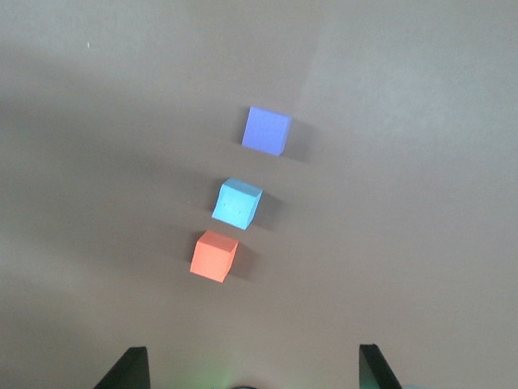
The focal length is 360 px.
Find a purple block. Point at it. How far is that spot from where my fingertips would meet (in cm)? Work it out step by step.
Where the fingertips would meet: at (254, 351), depth ≈ 16.4 cm
Purple block: at (265, 131), depth ≈ 54.7 cm
Ahead = object depth - fingertip depth = 54.7 - 16.4 = 38.3 cm
Right of the fingertips ≈ -0.8 cm
Down from the fingertips ≈ -19.6 cm
Straight-line distance = √(ahead² + right² + down²) = √(38.3² + (-0.8)² + (-19.6)²) = 43.0 cm
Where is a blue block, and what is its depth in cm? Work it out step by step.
Location: (238, 202)
Edge pixels: (228, 223), (244, 183)
Size in the image = √((244 - 228)² + (223 - 183)²) = 43 px
Physical size ≈ 7.5 cm
Depth = focal length · physical size / size in the image = 360 · 7.5 / 43 = 62.8 cm
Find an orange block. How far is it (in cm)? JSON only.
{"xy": [213, 255], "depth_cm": 62.3}
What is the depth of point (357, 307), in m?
0.68
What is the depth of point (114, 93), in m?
0.62
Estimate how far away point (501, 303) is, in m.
0.63
